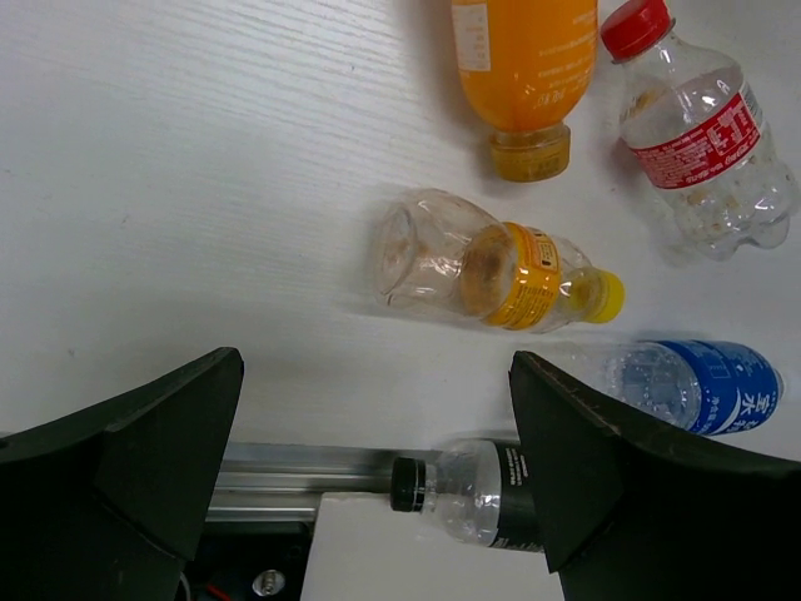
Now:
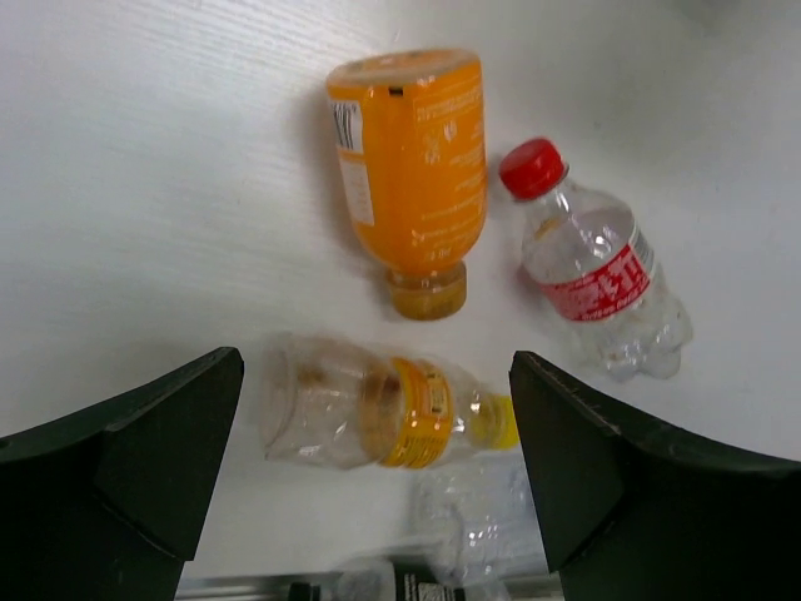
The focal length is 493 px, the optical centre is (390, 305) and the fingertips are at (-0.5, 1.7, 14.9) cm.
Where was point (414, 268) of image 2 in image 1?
[523, 120]
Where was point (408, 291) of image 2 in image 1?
[513, 148]
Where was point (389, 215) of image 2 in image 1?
[507, 56]
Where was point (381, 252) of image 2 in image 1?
[490, 106]
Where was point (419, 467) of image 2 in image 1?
[523, 328]
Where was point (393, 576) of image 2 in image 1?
[495, 451]
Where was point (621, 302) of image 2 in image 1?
[730, 157]
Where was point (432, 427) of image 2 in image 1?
[543, 278]
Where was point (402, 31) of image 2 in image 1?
out of view
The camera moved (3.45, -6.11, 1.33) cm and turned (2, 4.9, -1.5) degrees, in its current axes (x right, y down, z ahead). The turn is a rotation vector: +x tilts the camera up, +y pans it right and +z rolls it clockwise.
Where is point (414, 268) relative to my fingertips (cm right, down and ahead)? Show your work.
In image 1: (523, 120)
Lens distortion: small
Without the rotation = (523, 120) rotated by (-2, -4.9, 1.5) degrees = (482, 146)
Disparity in y = 146 − 268 = -122 px
Pixels from centre = 146 − 305 = -159 px
Depth = (focal length × move down − pixels from centre × move ahead) / disparity = (493 × (-6.11) − (-159) × 1.33) / (-122) = (-3012.23 − (-211.47)) / (-122) = -2800.76 / (-122) = 23.0 cm
Right of the camera = (x − centre x) × depth / focal length = (414 − 390) × 23.0 / 493 = 1.1 cm
Down from the camera = (y − centre y) × depth / focal length = (268 − 305) × 23.0 / 493 = -1.7 cm
From the fingertips = (right, down, depth) − fingertips = (1.1, -1.7, 23.0) − (-0.5, 1.7, 14.9) = (1.6, -3.4, 8.1) cm
Between the fingers? no
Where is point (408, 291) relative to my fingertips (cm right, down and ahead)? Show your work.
In image 1: (513, 148)
Lens distortion: small
Without the rotation = (513, 148) rotated by (-2, -4.9, 1.5) degrees = (472, 172)
Disparity in y = 172 − 291 = -119 px
Pixels from centre = 172 − 305 = -133 px
Depth = (focal length × move down − pixels from centre × move ahead) / disparity = (493 × (-6.11) − (-133) × 1.33) / (-119) = (-3012.23 − (-176.89)) / (-119) = -2835.34 / (-119) = 23.8 cm
Right of the camera = (x − centre x) × depth / focal length = (408 − 390) × 23.8 / 493 = 0.9 cm
Down from the camera = (y − centre y) × depth / focal length = (291 − 305) × 23.8 / 493 = -0.7 cm
From the fingertips = (right, down, depth) − fingertips = (0.9, -0.7, 23.8) − (-0.5, 1.7, 14.9) = (1.4, -2.4, 8.9) cm
Between the fingers? no
